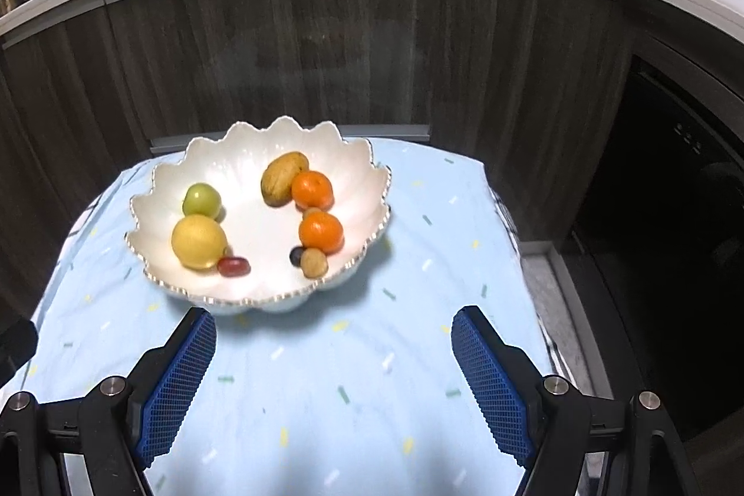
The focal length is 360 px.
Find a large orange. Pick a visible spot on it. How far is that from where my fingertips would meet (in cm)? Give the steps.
Where the fingertips would meet: at (335, 312), depth ≈ 12.9 cm
Large orange: at (319, 230), depth ≈ 35.8 cm
Ahead = object depth - fingertip depth = 35.8 - 12.9 = 22.9 cm
Right of the fingertips ≈ -1.4 cm
Down from the fingertips ≈ -1.9 cm
Total distance = sqrt(ahead^2 + right^2 + down^2) = sqrt(22.9^2 + (-1.4)^2 + (-1.9)^2) = 23.0 cm
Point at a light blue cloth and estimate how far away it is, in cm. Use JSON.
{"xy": [335, 440], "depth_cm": 24.0}
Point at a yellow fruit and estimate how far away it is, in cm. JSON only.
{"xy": [198, 241], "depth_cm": 34.2}
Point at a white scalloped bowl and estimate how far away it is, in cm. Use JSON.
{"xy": [260, 233], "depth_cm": 40.8}
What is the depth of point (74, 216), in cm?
86.6
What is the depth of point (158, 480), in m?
0.206
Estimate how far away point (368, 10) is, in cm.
52.4
